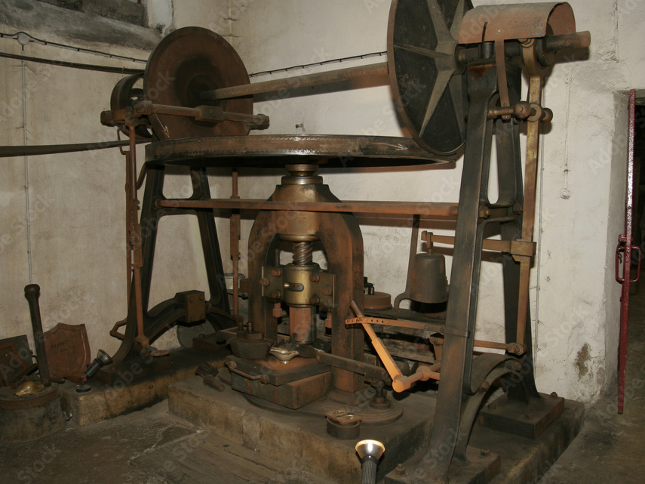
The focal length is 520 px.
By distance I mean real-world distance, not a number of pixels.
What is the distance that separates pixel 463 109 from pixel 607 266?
1190mm

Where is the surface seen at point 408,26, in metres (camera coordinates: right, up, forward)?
(0.33, 0.83, 2.02)

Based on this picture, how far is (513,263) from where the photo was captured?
2.37 metres

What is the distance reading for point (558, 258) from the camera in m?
2.86

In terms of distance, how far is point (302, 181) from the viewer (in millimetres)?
2643

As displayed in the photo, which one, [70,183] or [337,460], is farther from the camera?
[70,183]

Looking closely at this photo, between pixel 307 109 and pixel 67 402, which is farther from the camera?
pixel 307 109

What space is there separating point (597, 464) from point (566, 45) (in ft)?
6.13

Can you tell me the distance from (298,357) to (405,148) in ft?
3.99

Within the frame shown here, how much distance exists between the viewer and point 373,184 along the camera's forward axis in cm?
358

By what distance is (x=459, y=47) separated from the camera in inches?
85.6

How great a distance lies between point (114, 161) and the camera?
3.55 m

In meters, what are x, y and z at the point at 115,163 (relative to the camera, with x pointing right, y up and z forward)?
(-1.40, 0.53, 3.56)

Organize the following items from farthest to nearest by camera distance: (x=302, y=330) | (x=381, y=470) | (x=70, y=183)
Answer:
1. (x=70, y=183)
2. (x=302, y=330)
3. (x=381, y=470)

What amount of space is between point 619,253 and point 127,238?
9.33 ft

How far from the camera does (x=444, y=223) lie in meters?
3.23

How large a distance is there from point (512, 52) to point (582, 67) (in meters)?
0.90

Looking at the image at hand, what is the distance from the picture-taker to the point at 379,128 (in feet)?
11.5

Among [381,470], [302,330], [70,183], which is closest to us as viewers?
[381,470]

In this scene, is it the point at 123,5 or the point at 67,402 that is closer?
the point at 67,402

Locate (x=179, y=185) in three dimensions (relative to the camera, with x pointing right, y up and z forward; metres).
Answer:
(-1.07, 0.43, 3.97)

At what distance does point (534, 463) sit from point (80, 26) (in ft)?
11.7

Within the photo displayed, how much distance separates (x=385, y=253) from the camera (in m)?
3.55
